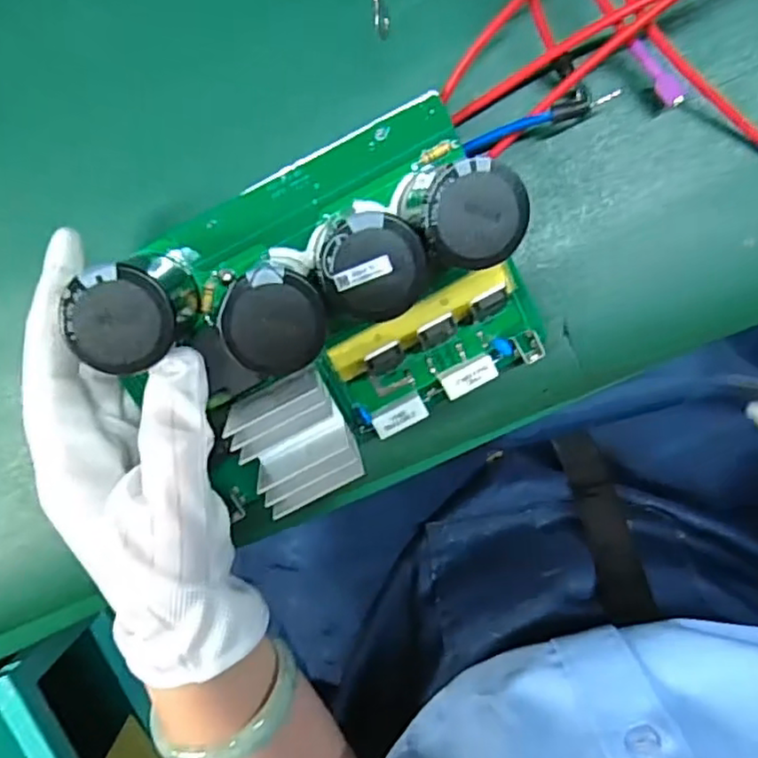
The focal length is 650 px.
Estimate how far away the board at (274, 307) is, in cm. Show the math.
Edge pixels: (134, 401), (528, 195)
True size ≈ 15.9 cm
Size in pixels = √((528 − 134)² + (401 − 195)²) = 445 px
Depth = focal length × true size ÷ size in pixels = 650 × 15.9 ÷ 445 = 23.2 cm
